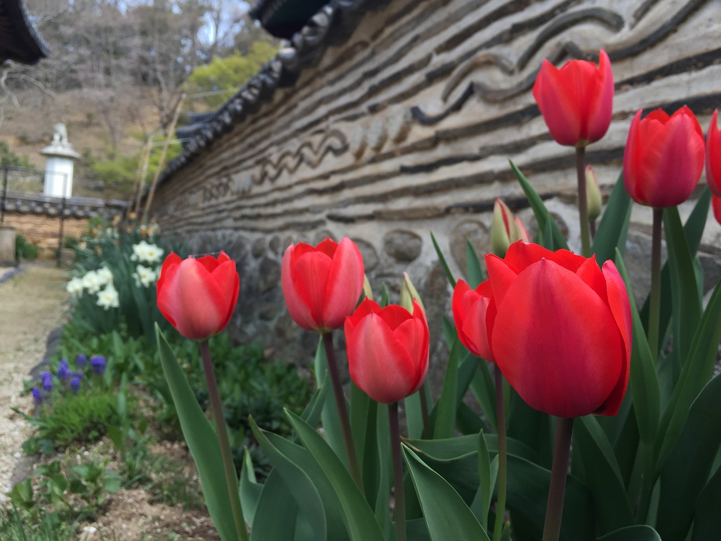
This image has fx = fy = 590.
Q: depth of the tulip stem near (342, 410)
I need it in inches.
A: 13.1 inches
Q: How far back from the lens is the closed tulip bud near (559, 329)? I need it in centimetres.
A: 23.2 centimetres
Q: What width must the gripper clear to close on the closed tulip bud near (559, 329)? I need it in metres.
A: 0.058 metres
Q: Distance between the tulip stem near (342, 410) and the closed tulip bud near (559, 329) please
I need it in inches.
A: 5.8 inches
